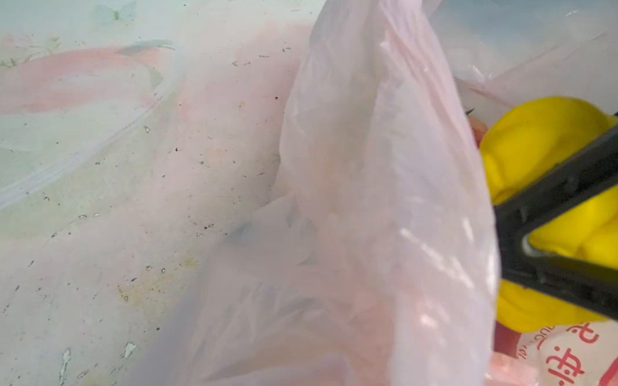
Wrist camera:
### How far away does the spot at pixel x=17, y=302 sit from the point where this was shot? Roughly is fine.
about 31 centimetres

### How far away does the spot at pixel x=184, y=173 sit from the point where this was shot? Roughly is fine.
about 36 centimetres

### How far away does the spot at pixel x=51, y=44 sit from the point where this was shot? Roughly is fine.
about 45 centimetres

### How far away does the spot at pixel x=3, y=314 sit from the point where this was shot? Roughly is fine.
about 31 centimetres

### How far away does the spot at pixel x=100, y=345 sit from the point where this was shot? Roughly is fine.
about 29 centimetres

